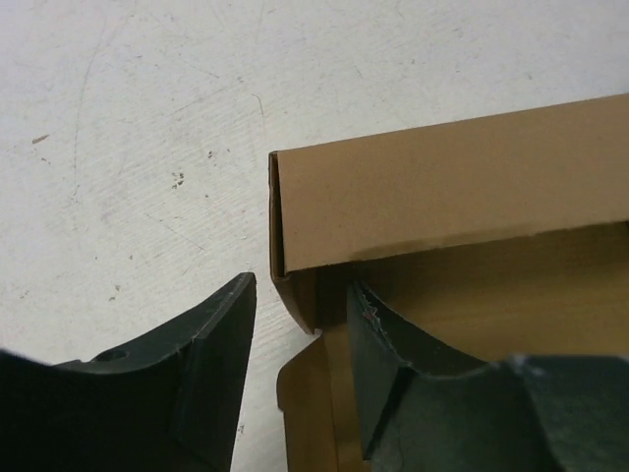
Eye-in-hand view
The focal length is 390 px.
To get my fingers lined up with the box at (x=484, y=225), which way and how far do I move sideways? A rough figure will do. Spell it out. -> Right by six centimetres
